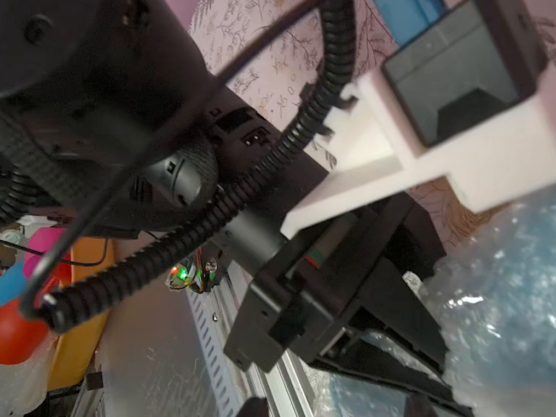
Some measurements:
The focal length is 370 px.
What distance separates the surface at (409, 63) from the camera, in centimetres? ~8.5 cm
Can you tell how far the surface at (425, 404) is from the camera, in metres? ~0.085 m
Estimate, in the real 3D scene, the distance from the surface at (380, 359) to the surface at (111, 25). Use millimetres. ~143 mm
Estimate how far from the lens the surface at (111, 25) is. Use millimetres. ~92 mm
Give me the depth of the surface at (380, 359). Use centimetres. ~15.2 cm
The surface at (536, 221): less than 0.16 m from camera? yes
